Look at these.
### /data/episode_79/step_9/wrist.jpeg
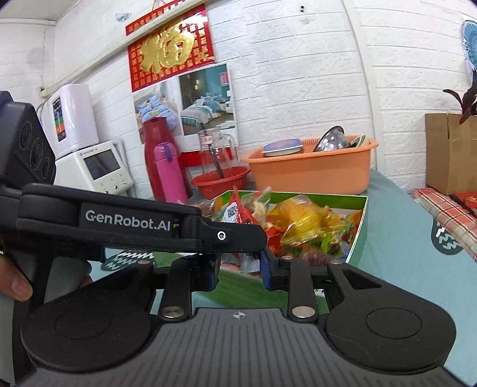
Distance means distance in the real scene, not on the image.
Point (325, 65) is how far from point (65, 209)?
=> 71.5 centimetres
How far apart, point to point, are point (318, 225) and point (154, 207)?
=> 18.3 centimetres
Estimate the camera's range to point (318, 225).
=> 21.9 centimetres
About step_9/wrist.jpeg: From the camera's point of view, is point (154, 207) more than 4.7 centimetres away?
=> yes
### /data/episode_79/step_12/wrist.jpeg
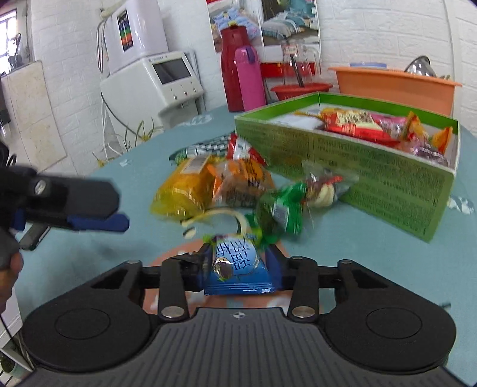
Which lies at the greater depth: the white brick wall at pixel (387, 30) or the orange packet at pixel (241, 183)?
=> the white brick wall
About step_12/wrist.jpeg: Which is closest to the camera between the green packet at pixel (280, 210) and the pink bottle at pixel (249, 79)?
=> the green packet
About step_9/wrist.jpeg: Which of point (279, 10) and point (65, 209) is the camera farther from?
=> point (279, 10)
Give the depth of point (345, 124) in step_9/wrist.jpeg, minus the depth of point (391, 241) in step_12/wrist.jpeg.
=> 46.0 centimetres
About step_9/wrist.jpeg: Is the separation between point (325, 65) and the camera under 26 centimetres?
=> no
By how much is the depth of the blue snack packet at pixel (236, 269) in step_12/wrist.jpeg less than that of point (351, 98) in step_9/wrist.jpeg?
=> 45.5 centimetres
